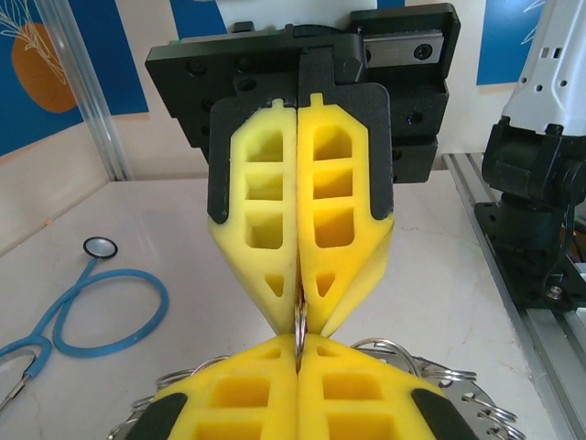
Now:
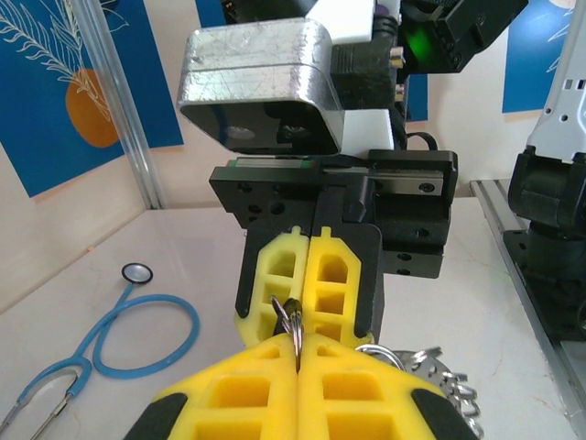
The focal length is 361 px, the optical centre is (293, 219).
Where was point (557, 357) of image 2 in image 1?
[523, 325]
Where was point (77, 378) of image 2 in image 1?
[35, 358]
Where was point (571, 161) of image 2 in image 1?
[544, 133]
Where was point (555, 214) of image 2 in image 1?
[527, 185]
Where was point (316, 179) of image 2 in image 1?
moved
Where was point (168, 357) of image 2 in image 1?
[135, 333]
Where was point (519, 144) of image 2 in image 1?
[492, 117]
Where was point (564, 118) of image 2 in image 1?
[539, 88]
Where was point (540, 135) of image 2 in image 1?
[515, 105]
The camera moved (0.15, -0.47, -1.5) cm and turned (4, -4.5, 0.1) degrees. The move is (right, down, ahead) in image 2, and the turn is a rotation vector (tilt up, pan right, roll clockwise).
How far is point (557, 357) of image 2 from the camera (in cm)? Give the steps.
Match in image 1: (523, 325)
Lens distortion: small
Without the rotation = (523, 325) rotated by (-4, 4.5, -0.1) degrees = (572, 360)
Parallax in x = 572 − 557 = 15 px
Pixels from centre = 572 − 293 = 279 px
Depth = (focal length × move right − pixels from centre × move ahead) / parallax = (361 × 0.15 − 279 × (-1.5)) / 15 = (54.15 − (-418.5)) / 15 = 472.65 / 15 = 31.5 cm
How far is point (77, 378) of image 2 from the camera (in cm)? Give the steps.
Match in image 1: (35, 358)
Lens distortion: small
Without the rotation = (35, 358) rotated by (-4, 4.5, -0.1) degrees = (69, 380)
Parallax in x = 69 − 77 = -8 px, too small to triangulate
Depth ≈ 38.5 cm
